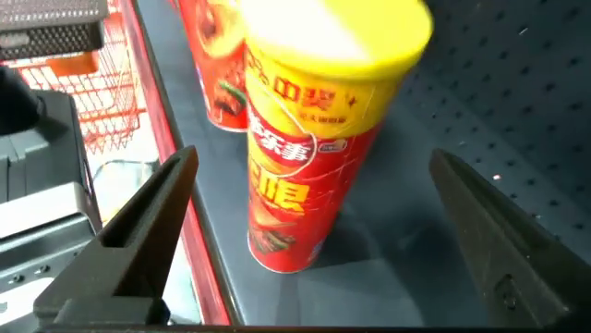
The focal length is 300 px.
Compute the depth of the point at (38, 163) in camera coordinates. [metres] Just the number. 0.41
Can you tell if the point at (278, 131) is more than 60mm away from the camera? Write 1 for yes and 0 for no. 1
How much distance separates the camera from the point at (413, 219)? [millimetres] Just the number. 312
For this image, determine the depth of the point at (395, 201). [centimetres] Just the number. 32
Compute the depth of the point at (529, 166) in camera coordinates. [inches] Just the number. 12
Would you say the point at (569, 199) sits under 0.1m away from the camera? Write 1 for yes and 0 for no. 0
